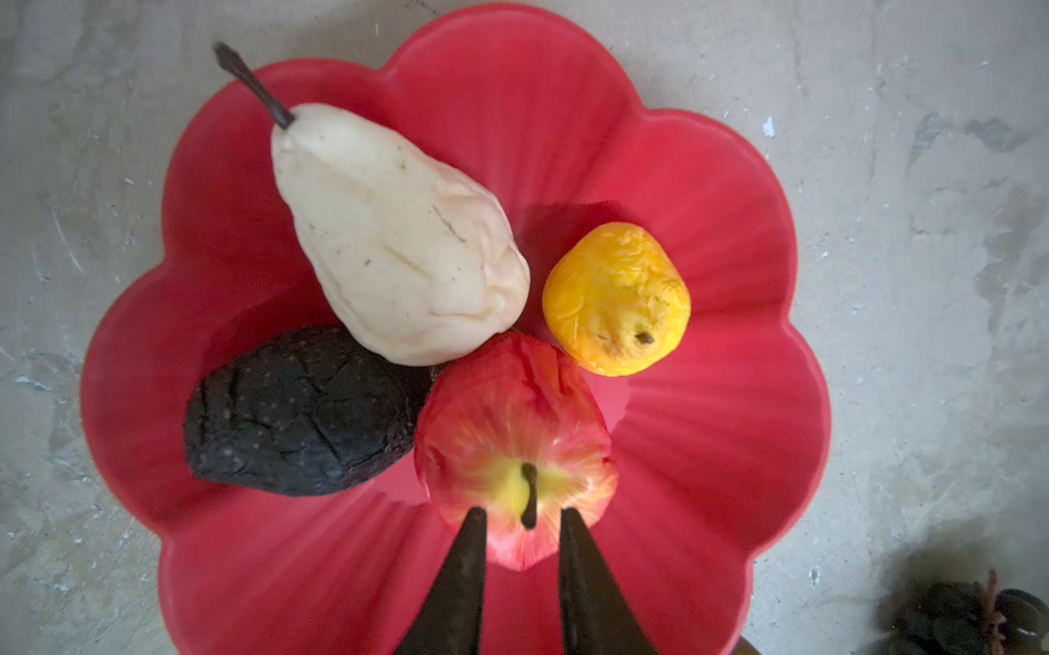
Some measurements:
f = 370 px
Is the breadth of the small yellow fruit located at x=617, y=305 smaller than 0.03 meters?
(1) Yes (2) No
2

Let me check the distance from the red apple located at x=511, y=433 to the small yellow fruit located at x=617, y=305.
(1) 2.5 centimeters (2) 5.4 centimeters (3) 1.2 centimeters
2

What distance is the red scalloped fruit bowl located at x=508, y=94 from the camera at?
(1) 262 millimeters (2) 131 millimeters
2

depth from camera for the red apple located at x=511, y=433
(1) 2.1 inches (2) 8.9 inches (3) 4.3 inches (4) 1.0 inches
3

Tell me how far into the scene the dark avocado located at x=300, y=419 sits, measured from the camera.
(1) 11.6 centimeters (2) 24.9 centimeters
1

